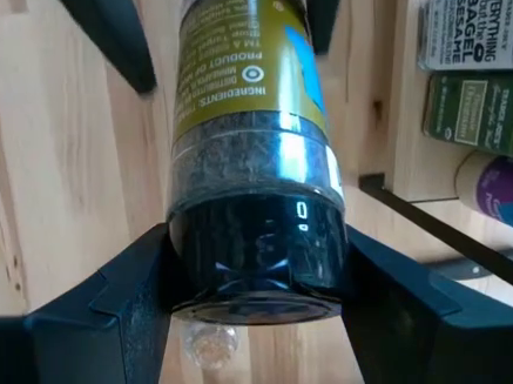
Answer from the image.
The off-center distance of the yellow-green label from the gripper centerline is 0.5 cm to the left.
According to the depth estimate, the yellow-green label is 9.8 cm from the camera.
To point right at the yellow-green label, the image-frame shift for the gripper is up.
